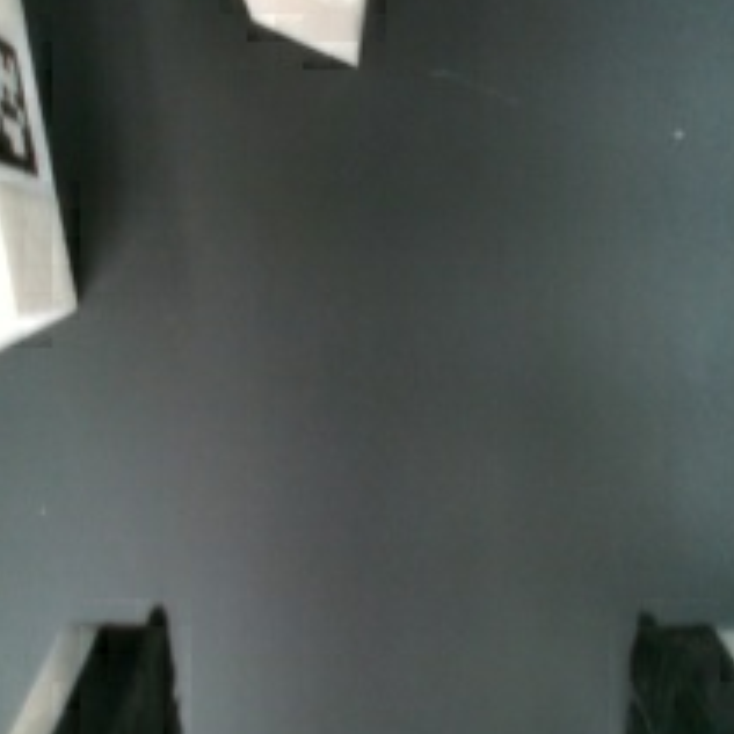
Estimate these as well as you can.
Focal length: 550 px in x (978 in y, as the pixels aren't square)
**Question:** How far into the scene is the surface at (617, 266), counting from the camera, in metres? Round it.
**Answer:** I'd say 0.16 metres.

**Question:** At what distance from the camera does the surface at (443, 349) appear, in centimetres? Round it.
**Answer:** It's about 16 centimetres away.

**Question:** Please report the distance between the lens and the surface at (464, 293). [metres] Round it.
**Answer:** Approximately 0.16 metres.

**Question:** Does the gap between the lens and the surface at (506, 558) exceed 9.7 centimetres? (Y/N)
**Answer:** Y

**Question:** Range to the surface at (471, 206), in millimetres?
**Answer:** Roughly 158 millimetres.

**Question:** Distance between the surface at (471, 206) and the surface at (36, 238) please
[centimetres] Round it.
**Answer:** About 12 centimetres apart.

